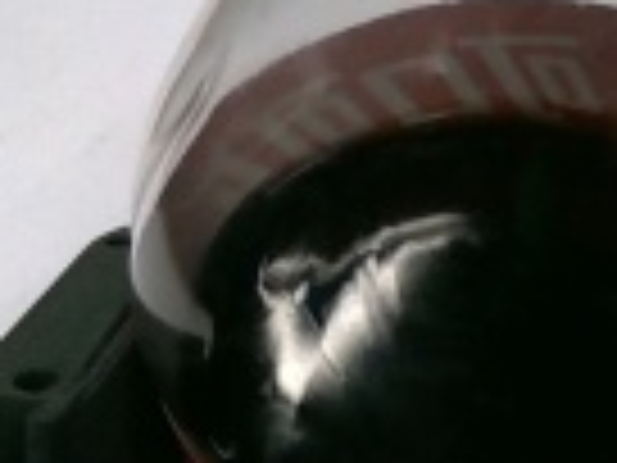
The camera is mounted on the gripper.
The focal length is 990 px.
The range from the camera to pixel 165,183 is 0.077 metres.
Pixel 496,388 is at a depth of 0.061 metres.
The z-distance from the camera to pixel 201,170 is 0.073 metres.
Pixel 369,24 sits 0.064 metres from the camera.
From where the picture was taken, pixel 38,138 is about 0.278 metres away.
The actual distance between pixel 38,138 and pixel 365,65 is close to 0.226 metres.
